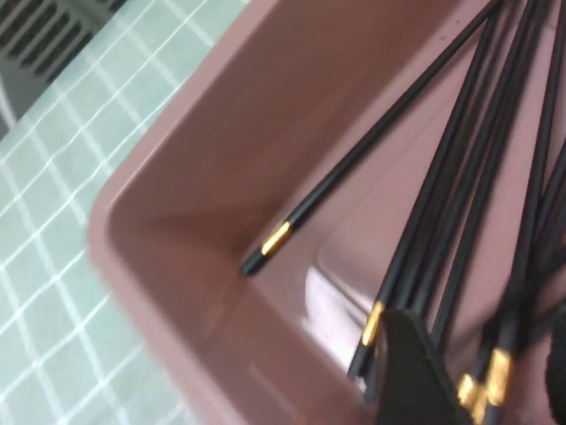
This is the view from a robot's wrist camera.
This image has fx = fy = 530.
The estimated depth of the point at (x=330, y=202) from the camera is 29.1 cm.
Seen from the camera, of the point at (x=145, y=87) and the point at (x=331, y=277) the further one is the point at (x=145, y=87).
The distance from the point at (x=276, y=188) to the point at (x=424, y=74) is 9.9 cm.
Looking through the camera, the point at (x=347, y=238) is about 28.0 cm away.
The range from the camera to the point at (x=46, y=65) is 70.7 cm.
